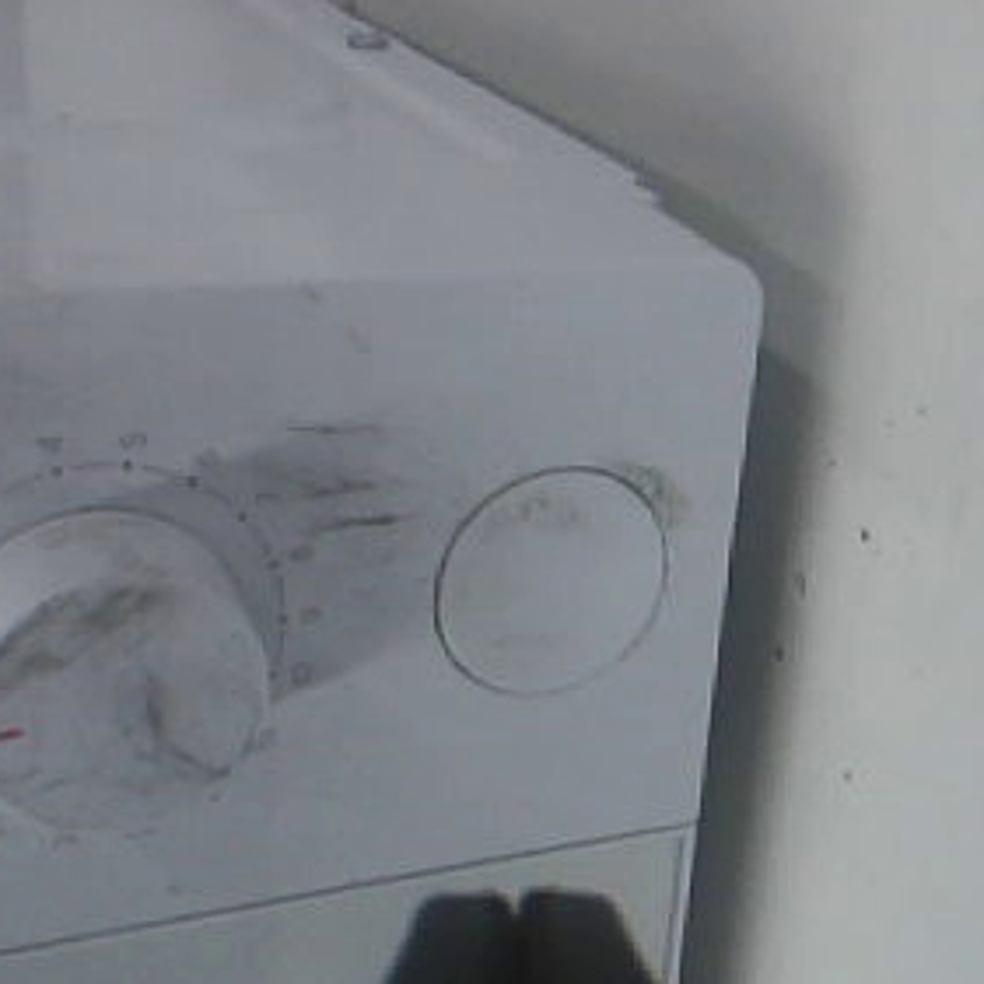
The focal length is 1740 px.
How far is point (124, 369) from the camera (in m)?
0.209
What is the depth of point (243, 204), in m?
0.242
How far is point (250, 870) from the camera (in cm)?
24.7
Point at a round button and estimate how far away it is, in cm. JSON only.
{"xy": [551, 583], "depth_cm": 24.5}
